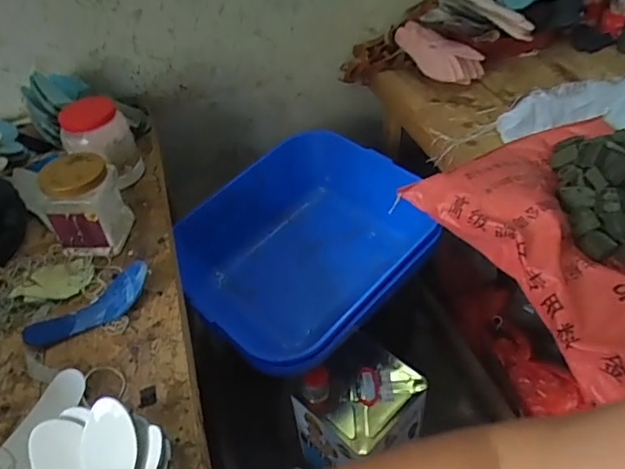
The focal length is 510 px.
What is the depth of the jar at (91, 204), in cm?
100.5
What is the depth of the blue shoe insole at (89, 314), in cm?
90.4
